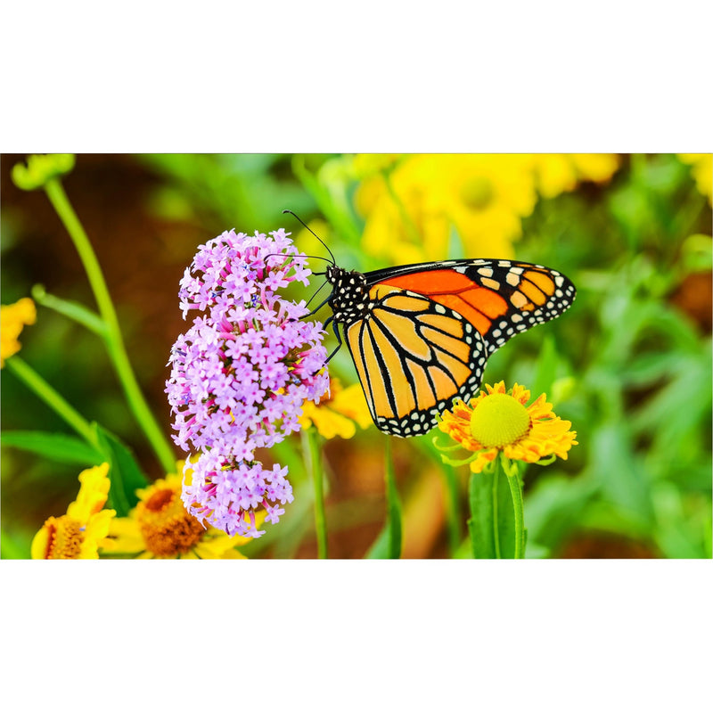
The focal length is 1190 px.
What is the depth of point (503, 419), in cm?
25.9
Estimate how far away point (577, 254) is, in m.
0.337
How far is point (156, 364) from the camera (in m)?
0.303
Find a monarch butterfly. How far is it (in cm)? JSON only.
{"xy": [433, 328], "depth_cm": 28.1}
